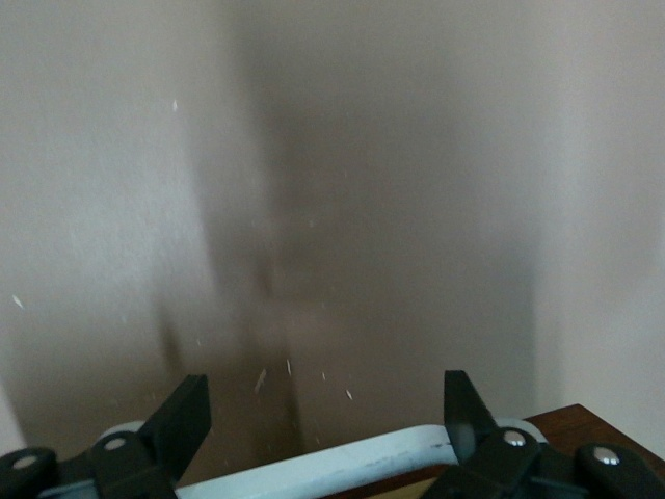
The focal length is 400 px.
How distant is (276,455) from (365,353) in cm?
9.6

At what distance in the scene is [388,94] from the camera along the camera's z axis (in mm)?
249

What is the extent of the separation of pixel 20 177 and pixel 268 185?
0.438 ft

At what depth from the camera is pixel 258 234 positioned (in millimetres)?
250

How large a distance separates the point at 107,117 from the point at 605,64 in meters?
0.32

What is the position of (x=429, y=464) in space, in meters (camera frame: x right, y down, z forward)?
(0.033, 0.074, 0.140)

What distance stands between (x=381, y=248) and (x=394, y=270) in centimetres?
1.8

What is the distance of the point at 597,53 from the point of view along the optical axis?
27.5cm

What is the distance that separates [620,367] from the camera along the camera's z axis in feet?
1.10

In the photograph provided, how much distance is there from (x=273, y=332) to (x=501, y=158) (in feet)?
0.64

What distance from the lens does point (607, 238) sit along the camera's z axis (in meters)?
0.31

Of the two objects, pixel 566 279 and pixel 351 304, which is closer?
pixel 351 304

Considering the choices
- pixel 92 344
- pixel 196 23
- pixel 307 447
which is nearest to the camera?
pixel 196 23

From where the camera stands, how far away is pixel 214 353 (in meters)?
0.26

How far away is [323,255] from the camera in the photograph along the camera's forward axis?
261 millimetres

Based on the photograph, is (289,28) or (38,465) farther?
(289,28)

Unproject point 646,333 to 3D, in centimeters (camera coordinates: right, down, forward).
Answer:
(26.1, 6.6, 33.5)

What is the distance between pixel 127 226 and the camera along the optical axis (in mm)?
233

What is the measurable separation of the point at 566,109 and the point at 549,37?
0.160ft

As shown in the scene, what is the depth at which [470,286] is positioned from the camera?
0.29 m

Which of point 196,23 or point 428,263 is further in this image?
point 428,263

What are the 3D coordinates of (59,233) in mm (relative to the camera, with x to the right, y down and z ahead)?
(-156, -12, 226)

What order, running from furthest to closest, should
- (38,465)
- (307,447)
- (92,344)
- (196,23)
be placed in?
(307,447)
(92,344)
(196,23)
(38,465)
